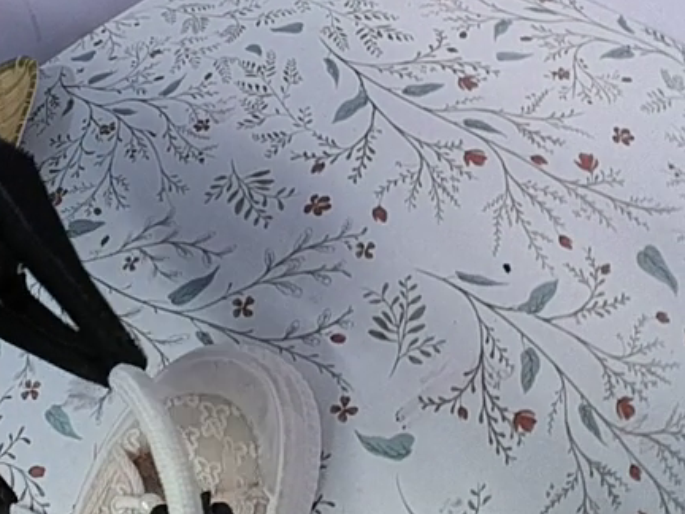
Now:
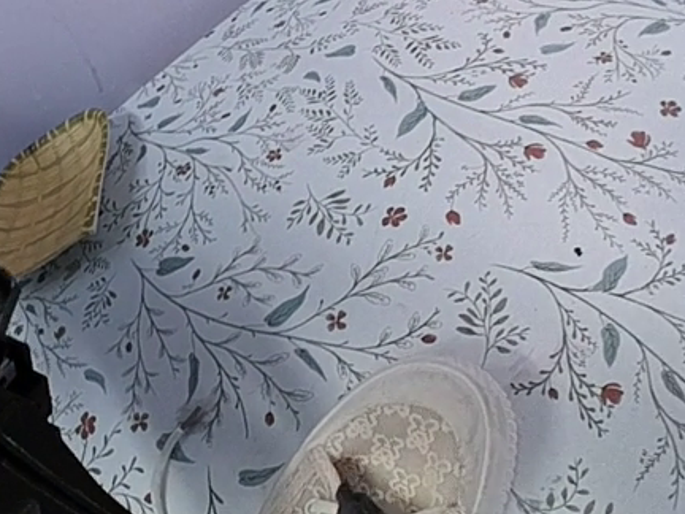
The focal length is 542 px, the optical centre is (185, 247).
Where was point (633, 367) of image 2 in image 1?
[550, 396]
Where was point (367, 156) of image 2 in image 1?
[298, 138]
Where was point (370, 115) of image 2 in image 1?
[307, 96]
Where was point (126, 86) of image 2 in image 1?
[64, 37]
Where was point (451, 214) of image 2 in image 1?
[377, 211]
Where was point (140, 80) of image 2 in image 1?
[79, 32]
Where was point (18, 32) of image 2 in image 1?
out of view
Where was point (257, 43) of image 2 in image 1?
[203, 9]
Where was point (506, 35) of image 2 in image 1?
[462, 35]
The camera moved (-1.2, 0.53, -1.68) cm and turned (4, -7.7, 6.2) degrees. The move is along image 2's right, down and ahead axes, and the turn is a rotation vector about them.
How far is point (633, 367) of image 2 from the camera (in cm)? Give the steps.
Match in image 1: (550, 396)
Lens distortion: too large to triangulate
Estimated depth ≈ 19.3 cm
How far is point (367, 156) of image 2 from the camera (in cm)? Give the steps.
Match in image 1: (298, 138)
Lens distortion: too large to triangulate
Estimated depth ≈ 37.0 cm
